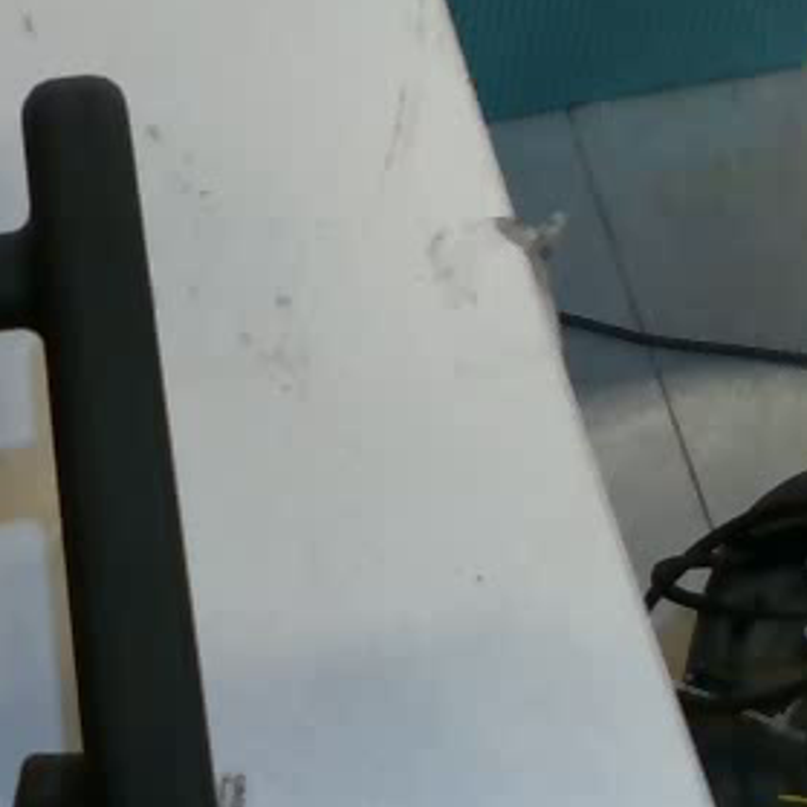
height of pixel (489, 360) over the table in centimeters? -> 0.0
